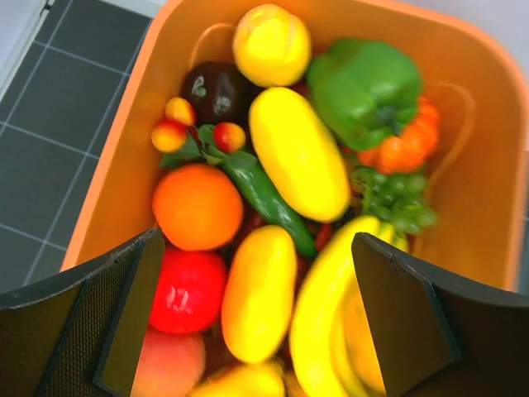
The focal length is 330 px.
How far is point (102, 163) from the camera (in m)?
0.21
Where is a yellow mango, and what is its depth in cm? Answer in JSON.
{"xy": [258, 291], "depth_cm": 25.4}
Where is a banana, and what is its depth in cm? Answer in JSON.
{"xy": [331, 298], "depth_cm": 24.7}
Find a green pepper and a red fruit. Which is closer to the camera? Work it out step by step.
Green pepper: at (364, 87), depth ≈ 21.7 cm
Red fruit: at (186, 289), depth ≈ 26.7 cm
Compare the depths: 21.7 < 26.7
Answer: green pepper
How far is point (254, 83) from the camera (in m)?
0.26
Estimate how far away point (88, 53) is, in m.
0.40
